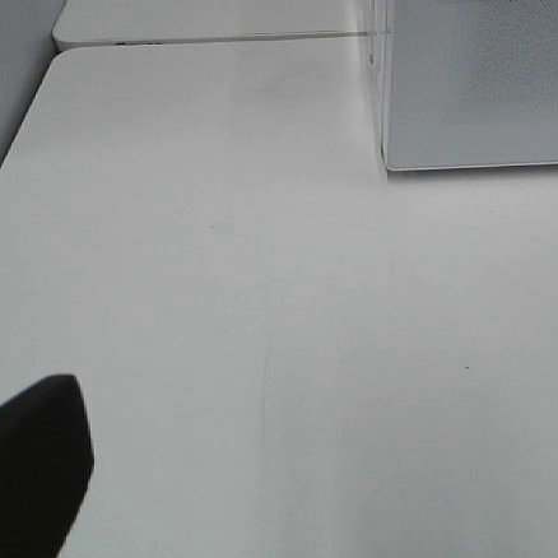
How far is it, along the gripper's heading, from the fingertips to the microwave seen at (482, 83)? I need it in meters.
The microwave seen at (482, 83): 0.399 m.
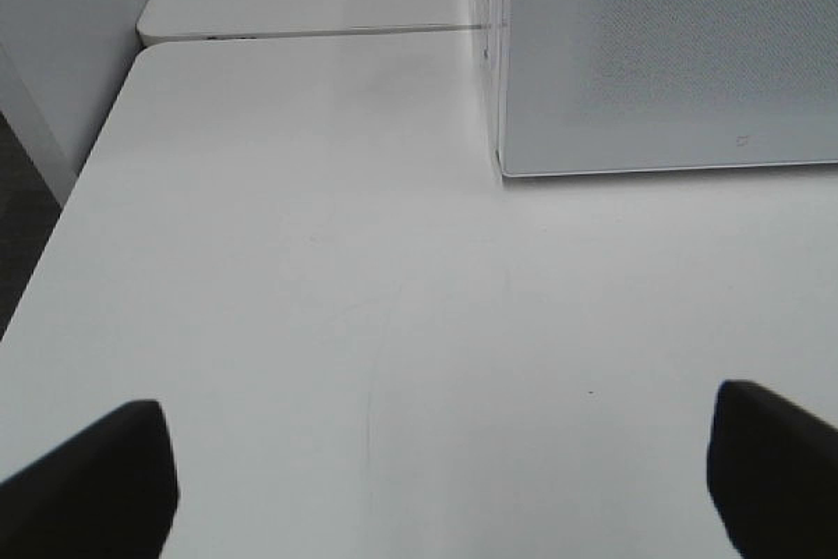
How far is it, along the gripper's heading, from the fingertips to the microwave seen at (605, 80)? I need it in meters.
The microwave seen at (605, 80): 0.398 m.
